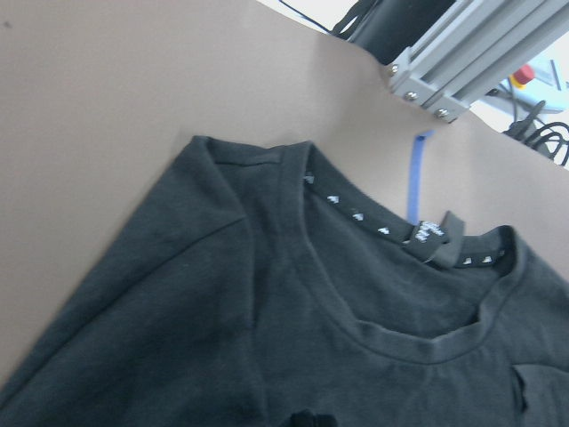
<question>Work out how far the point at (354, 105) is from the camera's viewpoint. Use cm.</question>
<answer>32</answer>
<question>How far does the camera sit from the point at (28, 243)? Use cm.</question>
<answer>19</answer>
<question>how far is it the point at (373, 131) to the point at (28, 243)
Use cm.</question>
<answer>24</answer>
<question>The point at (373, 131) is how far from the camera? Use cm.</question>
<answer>32</answer>
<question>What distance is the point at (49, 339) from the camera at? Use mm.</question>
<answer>178</answer>
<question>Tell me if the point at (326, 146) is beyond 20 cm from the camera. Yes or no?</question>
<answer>yes</answer>
